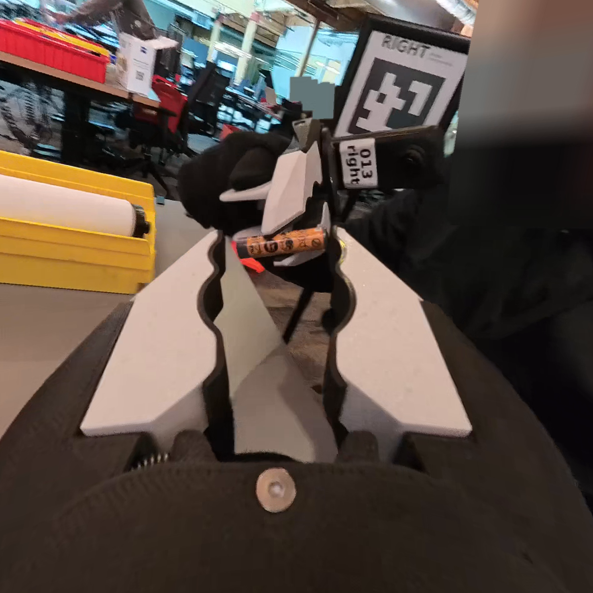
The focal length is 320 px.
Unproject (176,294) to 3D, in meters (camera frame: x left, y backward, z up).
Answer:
(0.036, -0.093, 0.001)

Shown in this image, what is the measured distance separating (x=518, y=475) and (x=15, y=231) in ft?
1.561

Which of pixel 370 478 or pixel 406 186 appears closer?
pixel 370 478

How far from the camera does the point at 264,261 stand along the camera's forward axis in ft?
0.939

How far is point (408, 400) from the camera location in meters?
0.070

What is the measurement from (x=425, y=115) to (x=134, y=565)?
2.537ft

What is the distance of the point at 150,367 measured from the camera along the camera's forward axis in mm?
73

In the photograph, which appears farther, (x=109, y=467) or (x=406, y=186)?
(x=406, y=186)

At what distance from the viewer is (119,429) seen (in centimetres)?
6.2

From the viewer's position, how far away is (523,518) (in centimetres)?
5.5

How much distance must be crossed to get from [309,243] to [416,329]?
0.232ft

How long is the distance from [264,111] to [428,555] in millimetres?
4753

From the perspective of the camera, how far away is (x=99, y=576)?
0.043m

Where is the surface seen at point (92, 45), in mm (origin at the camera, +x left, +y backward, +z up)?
(1203, -1689, 1482)

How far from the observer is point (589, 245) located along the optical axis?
30.2cm

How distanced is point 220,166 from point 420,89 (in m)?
0.603

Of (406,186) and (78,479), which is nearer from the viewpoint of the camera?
(78,479)

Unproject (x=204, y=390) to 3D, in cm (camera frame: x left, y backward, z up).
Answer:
(2.0, -7.0, -1.9)

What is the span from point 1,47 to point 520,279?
191.4cm

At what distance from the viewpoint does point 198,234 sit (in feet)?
2.268

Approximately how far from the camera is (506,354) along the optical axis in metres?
0.339
